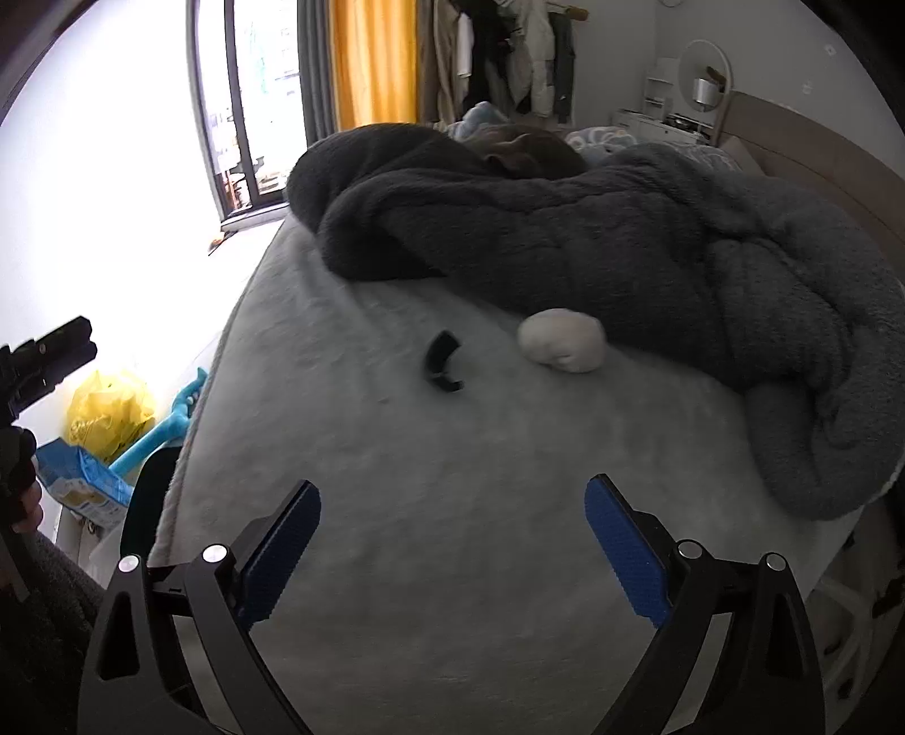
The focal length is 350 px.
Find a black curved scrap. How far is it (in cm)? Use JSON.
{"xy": [442, 369], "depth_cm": 27.4}
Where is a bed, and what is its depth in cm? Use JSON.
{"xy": [396, 566], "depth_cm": 16.0}
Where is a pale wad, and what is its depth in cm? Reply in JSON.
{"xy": [562, 341], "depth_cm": 24.3}
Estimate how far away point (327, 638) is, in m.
0.131
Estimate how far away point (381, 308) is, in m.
0.335
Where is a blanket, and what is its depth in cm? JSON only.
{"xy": [651, 238], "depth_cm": 28.1}
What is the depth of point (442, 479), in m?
0.200
